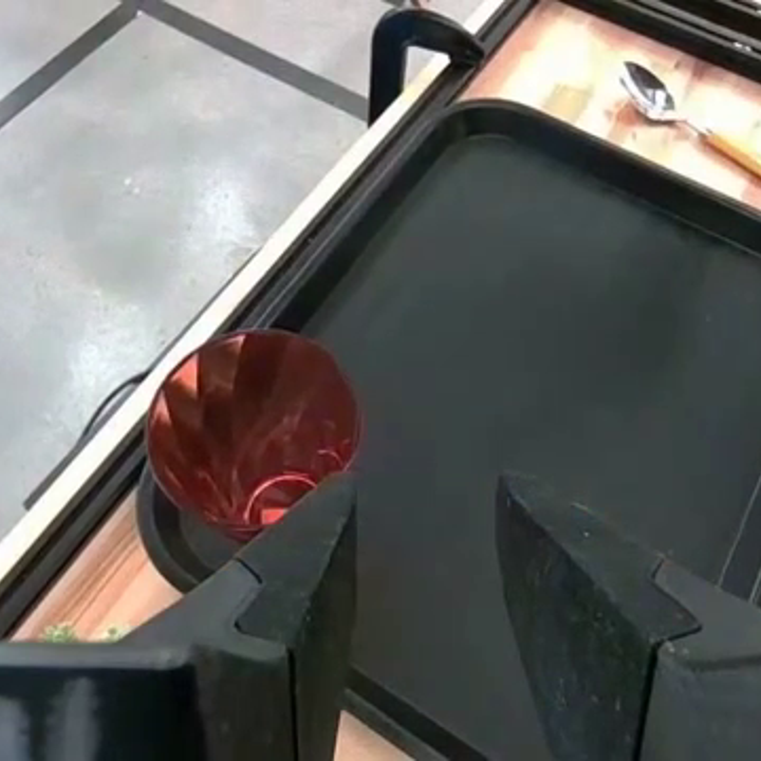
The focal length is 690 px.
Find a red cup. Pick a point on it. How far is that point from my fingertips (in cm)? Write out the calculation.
Where the fingertips would meet: at (436, 506), depth ≈ 11.0 cm
Red cup: at (252, 419), depth ≈ 34.2 cm
Ahead = object depth - fingertip depth = 34.2 - 11.0 = 23.2 cm
Right of the fingertips ≈ -7.0 cm
Down from the fingertips ≈ -0.3 cm
Straight-line distance = √(ahead² + right² + down²) = √(23.2² + (-7.0)² + (-0.3)²) = 24.2 cm
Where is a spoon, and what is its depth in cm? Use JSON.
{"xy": [652, 98], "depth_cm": 59.9}
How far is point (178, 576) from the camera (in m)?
0.385
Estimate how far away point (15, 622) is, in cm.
39.0
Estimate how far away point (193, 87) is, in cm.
184.0
